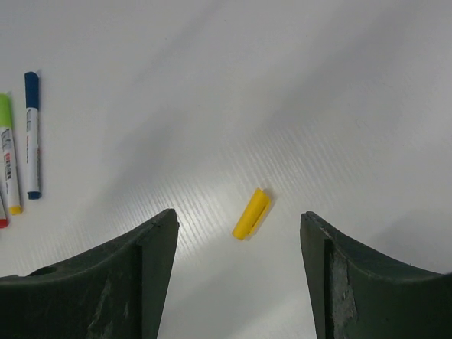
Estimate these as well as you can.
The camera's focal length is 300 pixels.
> Filling the blank in 'the lime green cap at (5, 116) is to the ___ of the small yellow pen cap at (258, 204)', which word makes it true, left or right?
A) left
B) right
A)
> Moving sideways, through which edge could the dark blue cap at (31, 76) leave the frame after the shorter trip: right or left?
A) right
B) left
B)
> Treating the picture as a map oriented with south at the top, which is further south: the small yellow pen cap at (258, 204) or the dark blue cap at (31, 76)?
A) the dark blue cap
B) the small yellow pen cap
A)
> To make the lime green cap at (5, 116) bump the small yellow pen cap at (258, 204) by a sideways shove, should the shove go leftward or rightward, as the camera sees it?
A) leftward
B) rightward
B)
